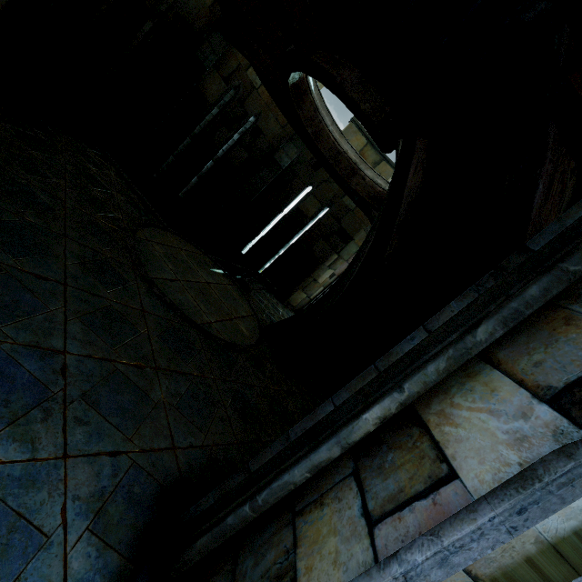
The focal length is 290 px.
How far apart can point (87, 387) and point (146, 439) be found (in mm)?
692

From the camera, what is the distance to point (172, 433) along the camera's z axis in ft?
9.50

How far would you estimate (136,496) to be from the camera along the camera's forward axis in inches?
87.9

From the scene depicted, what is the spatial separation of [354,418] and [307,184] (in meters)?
9.20

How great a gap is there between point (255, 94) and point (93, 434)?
29.5 feet

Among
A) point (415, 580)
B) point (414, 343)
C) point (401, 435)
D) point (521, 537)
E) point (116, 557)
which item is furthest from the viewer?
point (116, 557)

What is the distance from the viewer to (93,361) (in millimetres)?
2766

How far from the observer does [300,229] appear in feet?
33.2

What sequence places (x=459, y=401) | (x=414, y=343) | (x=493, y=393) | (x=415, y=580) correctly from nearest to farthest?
(x=415, y=580) < (x=493, y=393) < (x=459, y=401) < (x=414, y=343)

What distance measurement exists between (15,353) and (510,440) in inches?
127

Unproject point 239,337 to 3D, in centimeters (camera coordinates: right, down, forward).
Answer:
(-100, 91, 568)

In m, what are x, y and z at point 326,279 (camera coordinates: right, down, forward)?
(1.27, -0.41, 10.59)

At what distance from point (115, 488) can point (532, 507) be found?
8.30 feet

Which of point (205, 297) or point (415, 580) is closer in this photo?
point (415, 580)

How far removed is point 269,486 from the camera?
1791mm

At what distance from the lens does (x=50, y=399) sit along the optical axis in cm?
224

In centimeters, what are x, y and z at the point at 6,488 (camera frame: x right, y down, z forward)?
(-167, 116, 171)

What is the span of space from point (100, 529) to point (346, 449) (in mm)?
1725

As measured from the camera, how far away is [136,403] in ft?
9.25

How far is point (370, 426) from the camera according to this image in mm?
1647

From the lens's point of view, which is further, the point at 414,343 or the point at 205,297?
the point at 205,297

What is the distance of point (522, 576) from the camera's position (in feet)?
3.07

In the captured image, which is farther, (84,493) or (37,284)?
(37,284)
